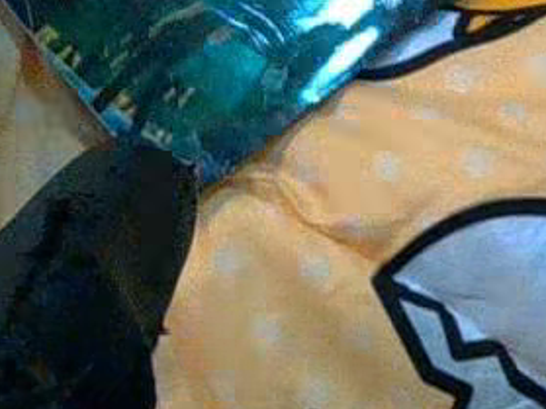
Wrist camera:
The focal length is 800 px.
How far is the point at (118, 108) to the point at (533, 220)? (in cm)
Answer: 14.4
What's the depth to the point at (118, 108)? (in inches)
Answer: 10.8
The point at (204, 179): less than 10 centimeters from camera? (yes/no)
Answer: No.
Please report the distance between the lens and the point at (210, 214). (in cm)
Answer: 27.6
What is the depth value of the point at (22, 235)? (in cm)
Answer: 7.9
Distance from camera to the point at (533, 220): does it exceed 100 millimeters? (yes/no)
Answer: Yes.
